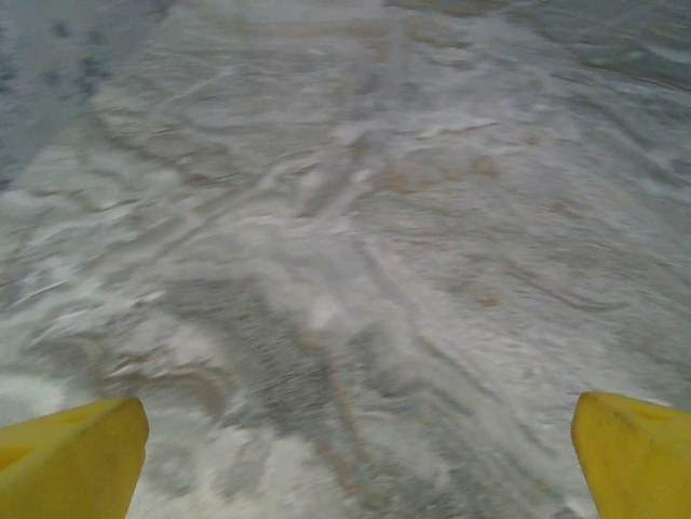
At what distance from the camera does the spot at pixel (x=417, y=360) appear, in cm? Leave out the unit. 15.9
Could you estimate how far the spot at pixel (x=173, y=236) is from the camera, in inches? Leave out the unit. 7.7
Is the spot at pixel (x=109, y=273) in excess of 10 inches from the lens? no
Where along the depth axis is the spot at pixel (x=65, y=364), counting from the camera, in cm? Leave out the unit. 16.4
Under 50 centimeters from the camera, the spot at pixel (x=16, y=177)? yes
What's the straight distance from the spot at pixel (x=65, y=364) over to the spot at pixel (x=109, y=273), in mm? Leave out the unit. 42
